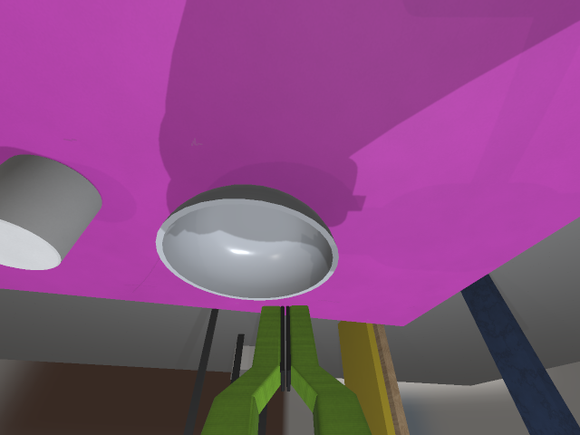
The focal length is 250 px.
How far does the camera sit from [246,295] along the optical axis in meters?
0.167

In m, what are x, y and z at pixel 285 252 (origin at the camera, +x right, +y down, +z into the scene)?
(-0.003, 0.024, 0.169)

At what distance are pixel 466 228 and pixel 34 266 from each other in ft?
0.805

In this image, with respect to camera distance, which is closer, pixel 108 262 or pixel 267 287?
pixel 267 287

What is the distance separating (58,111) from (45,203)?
1.62 inches

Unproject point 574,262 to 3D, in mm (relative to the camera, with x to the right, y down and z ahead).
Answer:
(1697, 268, 1477)

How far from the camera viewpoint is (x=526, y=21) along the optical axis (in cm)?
8.2

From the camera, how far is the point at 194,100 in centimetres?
10.1

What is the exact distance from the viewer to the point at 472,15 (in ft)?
0.265

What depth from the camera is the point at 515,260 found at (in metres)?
1.470

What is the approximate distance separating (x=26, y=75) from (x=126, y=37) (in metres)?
0.046

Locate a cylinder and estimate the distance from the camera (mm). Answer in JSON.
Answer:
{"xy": [42, 211], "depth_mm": 110}

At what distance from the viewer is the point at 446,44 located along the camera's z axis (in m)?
0.087

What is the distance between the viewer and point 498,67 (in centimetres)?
9.2

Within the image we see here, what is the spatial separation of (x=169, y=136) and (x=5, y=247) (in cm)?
9.0

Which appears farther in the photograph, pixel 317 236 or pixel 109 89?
pixel 317 236

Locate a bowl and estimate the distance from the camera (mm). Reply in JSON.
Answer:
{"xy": [247, 244], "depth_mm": 168}

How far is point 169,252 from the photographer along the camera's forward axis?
0.438 feet

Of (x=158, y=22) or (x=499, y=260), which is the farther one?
(x=499, y=260)
